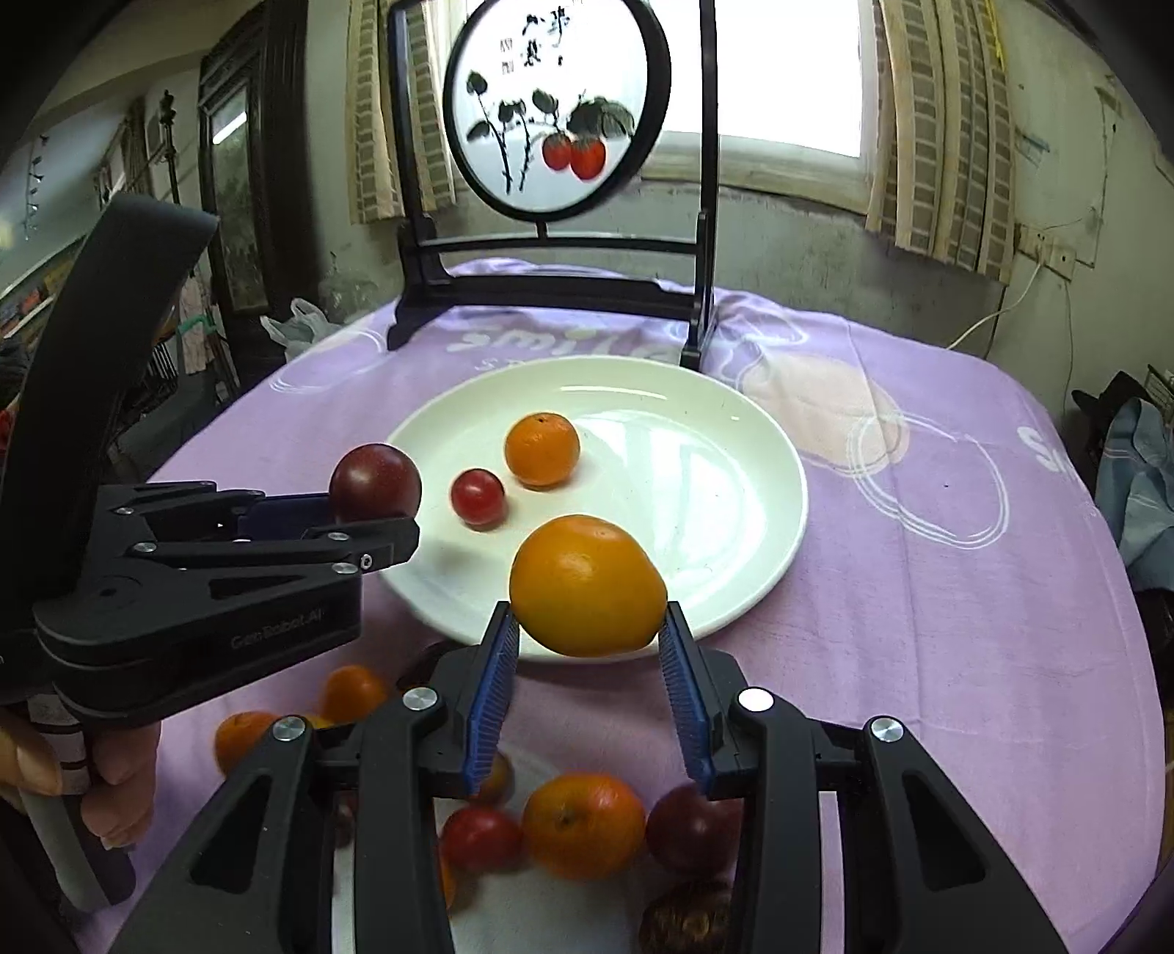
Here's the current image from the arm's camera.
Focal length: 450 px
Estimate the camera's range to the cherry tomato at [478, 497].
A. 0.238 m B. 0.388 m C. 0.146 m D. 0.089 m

A

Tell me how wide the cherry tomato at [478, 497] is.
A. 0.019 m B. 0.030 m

B

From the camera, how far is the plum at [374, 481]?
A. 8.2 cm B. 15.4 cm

B

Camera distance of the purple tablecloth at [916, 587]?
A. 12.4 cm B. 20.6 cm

B

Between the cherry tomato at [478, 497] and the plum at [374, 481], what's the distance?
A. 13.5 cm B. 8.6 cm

B

